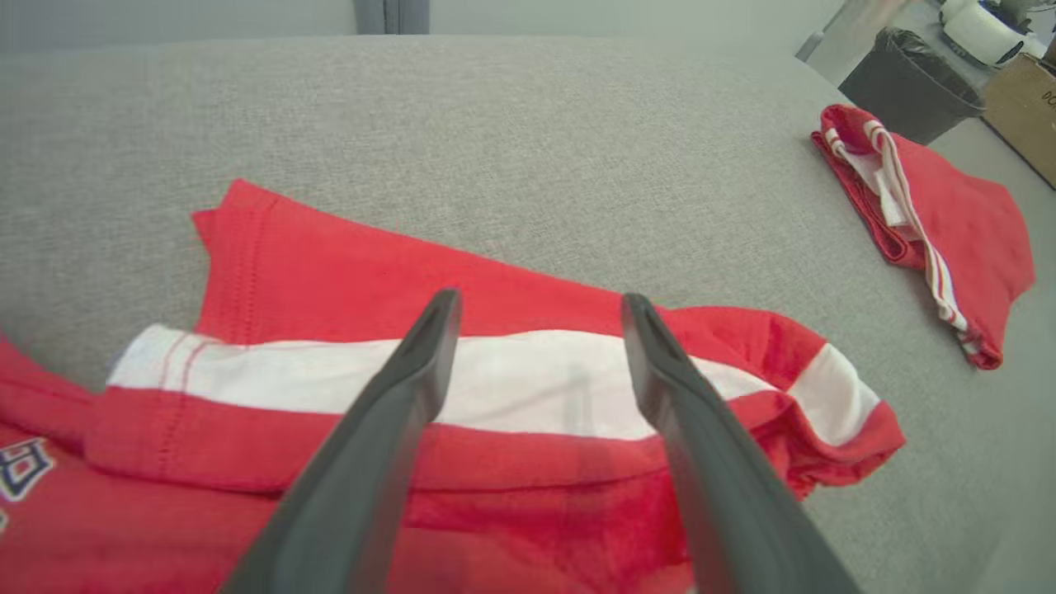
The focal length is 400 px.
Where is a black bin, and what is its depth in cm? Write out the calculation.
Location: (903, 85)
Endpoints: (867, 54), (956, 123)
Size in the image = sqrt((956 - 867)**2 + (123 - 54)**2) = 113 px
True size ~ 26.4 cm
Depth = focal length * true size / size in the image = 400 * 26.4 / 113 = 93.5 cm
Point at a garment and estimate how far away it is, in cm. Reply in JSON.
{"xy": [940, 215], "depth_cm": 30.7}
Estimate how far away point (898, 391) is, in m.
0.237
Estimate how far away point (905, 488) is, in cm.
21.1
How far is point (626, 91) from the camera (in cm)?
31.5
